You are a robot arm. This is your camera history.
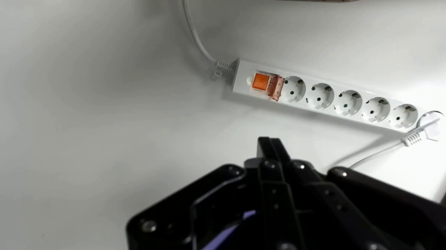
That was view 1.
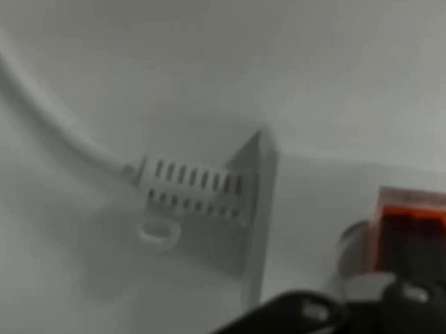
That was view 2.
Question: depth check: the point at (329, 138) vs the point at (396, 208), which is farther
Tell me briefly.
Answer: The point at (329, 138) lies farther out.

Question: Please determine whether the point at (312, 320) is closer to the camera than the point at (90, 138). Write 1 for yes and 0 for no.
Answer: 1

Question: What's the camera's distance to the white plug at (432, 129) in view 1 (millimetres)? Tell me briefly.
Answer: About 360 mm.

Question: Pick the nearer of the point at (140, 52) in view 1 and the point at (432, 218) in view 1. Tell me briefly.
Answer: Closer: the point at (432, 218) in view 1

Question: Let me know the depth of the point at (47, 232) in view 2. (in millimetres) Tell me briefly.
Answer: The depth is 204 mm.

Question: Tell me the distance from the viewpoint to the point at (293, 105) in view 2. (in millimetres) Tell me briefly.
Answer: Roughly 199 mm.

